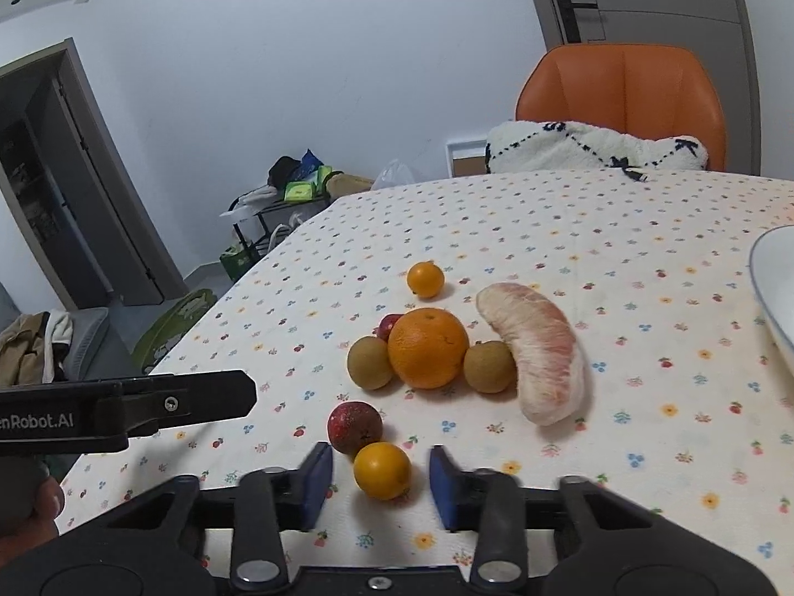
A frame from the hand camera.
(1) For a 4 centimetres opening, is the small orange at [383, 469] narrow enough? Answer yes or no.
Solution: yes
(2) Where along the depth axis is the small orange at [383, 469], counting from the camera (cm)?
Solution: 15.9 centimetres
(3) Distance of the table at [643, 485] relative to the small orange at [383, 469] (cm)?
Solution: 10.8 centimetres
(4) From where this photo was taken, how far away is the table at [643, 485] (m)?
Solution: 0.136 metres
